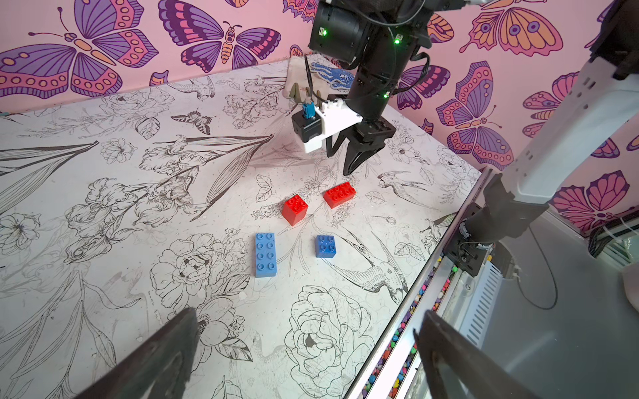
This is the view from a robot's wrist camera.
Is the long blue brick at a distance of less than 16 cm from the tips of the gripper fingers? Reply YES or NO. NO
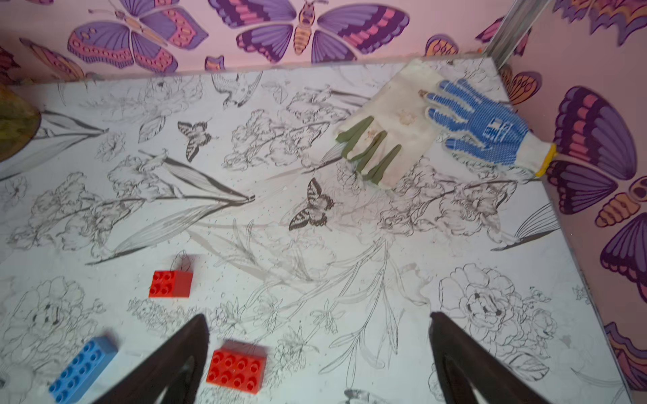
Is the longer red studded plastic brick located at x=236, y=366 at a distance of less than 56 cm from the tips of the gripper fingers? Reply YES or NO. YES
